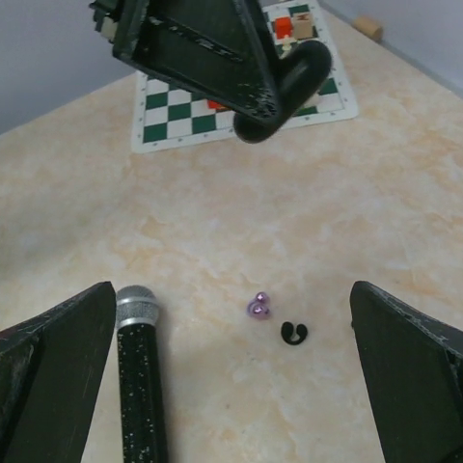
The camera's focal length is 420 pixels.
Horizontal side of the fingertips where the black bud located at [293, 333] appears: right
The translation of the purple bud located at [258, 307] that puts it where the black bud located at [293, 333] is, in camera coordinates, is 3.5 centimeters to the right, 2.5 centimeters down and 1.1 centimeters back.
